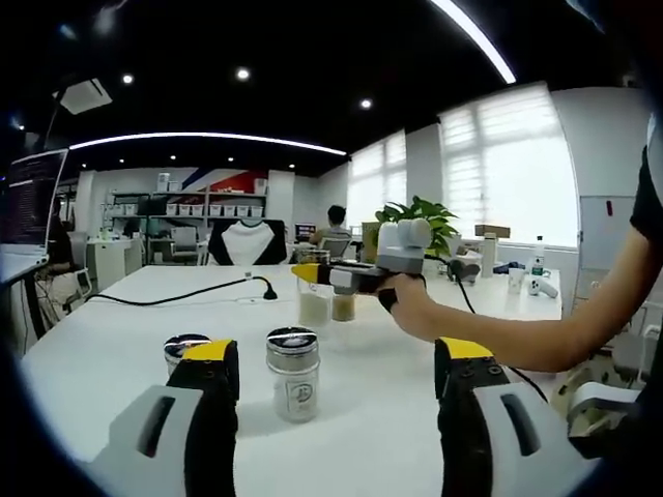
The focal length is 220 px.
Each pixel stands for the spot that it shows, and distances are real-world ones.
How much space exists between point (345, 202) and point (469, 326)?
4480mm

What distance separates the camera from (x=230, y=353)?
9.2cm

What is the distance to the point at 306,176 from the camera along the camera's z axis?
5.42m

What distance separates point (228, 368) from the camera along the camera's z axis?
0.267 feet

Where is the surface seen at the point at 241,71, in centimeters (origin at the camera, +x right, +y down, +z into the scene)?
(-99.5, -180.4, 153.1)

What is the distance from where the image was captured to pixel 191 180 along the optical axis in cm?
421.5

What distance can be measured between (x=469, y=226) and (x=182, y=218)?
536.5 cm

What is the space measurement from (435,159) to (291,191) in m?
3.64

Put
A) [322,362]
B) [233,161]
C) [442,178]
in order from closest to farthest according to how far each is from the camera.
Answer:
[322,362] < [442,178] < [233,161]

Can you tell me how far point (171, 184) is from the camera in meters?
3.77

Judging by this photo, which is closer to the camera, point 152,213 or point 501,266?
point 501,266

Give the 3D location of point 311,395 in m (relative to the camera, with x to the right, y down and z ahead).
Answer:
(-0.023, 0.127, 0.155)

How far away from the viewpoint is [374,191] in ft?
12.30

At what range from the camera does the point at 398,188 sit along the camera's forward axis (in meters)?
3.23

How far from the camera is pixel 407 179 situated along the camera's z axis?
2990mm

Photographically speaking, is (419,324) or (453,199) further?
(453,199)

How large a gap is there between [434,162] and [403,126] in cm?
92.6
